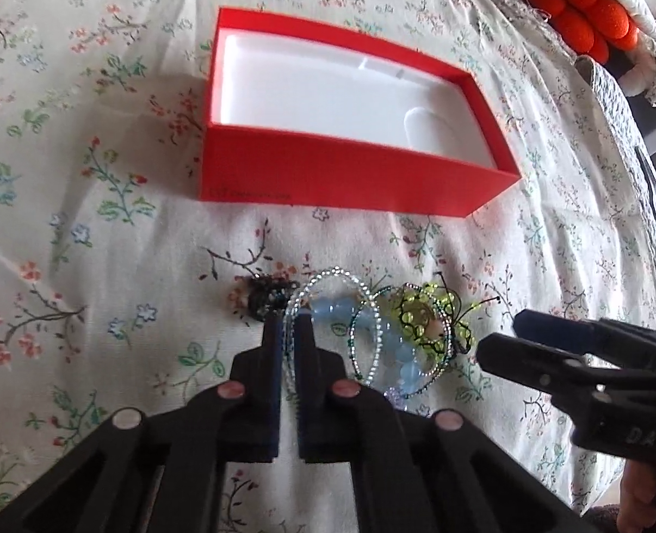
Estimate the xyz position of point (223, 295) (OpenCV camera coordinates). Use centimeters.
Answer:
(-4.7, 1.3, 14.5)

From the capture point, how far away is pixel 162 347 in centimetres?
12.7

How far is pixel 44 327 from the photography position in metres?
0.105

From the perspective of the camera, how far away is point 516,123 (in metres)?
0.300

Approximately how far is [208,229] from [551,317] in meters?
0.199

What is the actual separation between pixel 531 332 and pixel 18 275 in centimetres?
27.5

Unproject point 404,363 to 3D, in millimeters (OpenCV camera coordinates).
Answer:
(43, 53, 174)

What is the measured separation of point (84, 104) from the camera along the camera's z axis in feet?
0.439

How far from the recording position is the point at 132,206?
0.137 meters

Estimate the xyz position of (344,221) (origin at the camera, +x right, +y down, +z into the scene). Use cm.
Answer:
(0.9, -2.5, 18.1)

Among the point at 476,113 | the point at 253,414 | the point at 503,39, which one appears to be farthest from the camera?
the point at 503,39

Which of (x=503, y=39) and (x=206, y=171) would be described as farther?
(x=503, y=39)

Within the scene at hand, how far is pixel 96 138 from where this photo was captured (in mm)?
133

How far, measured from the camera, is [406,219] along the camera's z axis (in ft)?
0.662

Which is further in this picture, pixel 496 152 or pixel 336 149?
pixel 496 152

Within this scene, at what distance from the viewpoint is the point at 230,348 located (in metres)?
0.140

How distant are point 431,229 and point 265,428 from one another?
166 mm

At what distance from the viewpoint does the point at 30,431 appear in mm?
88

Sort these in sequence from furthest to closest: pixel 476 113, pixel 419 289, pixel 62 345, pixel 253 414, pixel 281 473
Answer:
pixel 476 113 > pixel 419 289 > pixel 281 473 > pixel 62 345 > pixel 253 414

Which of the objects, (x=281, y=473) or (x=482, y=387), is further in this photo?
(x=482, y=387)

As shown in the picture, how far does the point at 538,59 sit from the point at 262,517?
0.601 metres

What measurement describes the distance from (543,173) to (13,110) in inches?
17.81

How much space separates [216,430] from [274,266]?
0.329 feet
